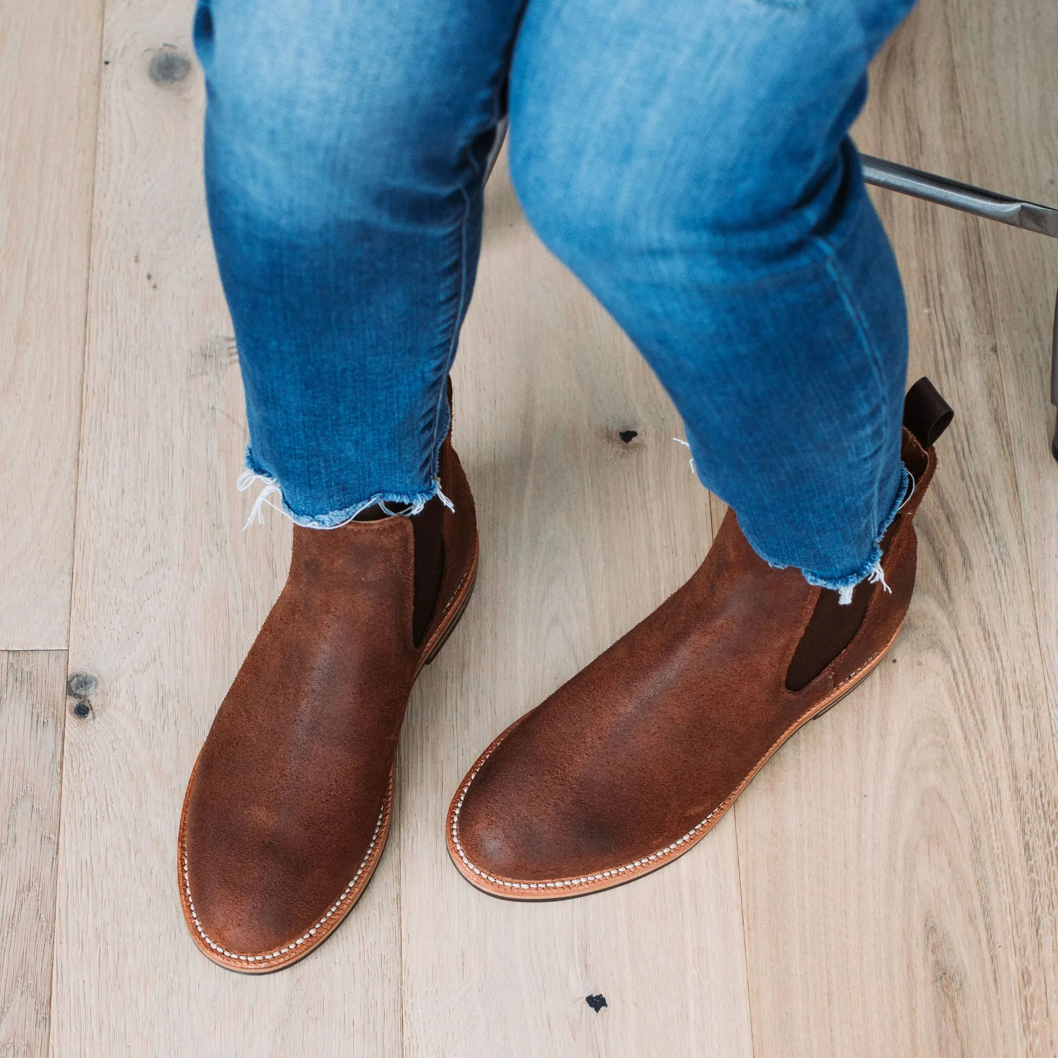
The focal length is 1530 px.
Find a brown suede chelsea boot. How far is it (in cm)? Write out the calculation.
Pixel: (317, 732)
Endpoints: (220, 961), (449, 440)
Size in the image = sqrt((449 - 220)**2 + (961 - 440)**2) = 569 px
Actual size ~ 27.5 cm
Distance = focal length * actual size / size in the image = 1530 * 27.5 / 569 = 73.9 cm
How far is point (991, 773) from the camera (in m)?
0.80
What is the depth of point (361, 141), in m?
0.56
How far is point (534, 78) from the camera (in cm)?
54.9
